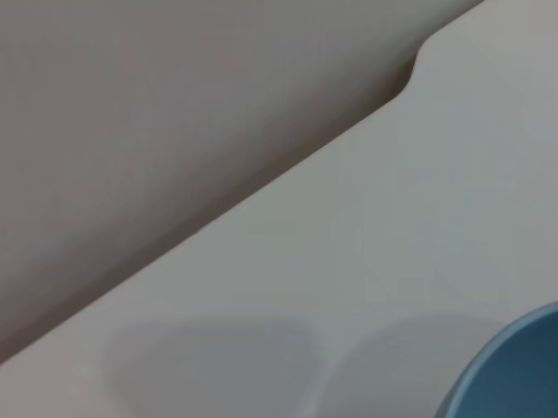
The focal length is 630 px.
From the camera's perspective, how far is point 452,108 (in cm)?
39.4

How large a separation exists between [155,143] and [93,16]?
8.8 cm

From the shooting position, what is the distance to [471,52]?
0.421 m

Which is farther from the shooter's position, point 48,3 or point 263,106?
point 263,106

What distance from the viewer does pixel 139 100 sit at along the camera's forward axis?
0.303m

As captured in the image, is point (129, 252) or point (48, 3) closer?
point (48, 3)

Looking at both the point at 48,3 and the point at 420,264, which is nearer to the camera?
the point at 48,3

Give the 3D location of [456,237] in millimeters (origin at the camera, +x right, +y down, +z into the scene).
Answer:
(94, 15, 341)

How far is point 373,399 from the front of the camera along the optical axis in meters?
0.291

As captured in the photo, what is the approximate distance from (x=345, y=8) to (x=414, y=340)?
188 millimetres

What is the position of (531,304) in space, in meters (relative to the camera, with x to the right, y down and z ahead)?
(0.123, 0.047, 0.317)

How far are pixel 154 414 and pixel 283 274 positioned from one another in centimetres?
9.3

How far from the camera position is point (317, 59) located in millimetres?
379

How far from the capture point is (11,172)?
279mm

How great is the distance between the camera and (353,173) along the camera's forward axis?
1.207ft

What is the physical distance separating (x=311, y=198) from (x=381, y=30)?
12.4 centimetres

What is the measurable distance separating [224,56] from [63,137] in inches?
3.59

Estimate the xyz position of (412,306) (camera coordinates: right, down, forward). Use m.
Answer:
(0.066, 0.049, 0.318)

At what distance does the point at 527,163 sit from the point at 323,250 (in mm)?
129

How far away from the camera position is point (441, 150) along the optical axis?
14.79 inches

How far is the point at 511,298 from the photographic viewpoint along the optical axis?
1.048ft
